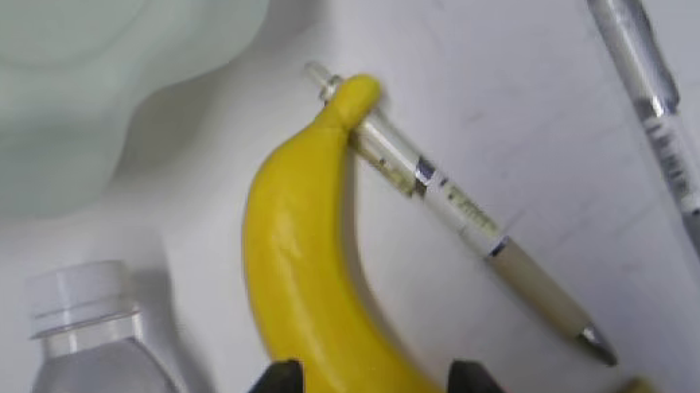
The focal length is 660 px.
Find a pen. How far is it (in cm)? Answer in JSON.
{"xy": [377, 141], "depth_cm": 23.4}
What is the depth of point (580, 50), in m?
0.23
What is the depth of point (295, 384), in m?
0.11
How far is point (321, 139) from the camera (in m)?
0.22
